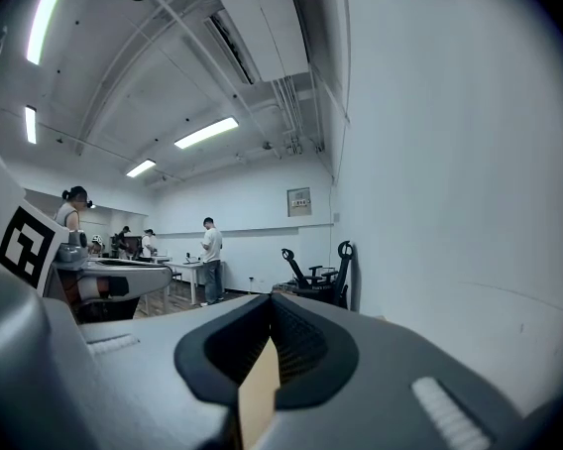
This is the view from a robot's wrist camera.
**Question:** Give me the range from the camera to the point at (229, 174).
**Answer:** ~3.25 meters

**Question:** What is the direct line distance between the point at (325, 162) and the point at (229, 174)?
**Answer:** ~2.13 meters

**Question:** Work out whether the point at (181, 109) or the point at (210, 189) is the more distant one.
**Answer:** The point at (210, 189)

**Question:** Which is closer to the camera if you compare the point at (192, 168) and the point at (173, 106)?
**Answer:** The point at (173, 106)

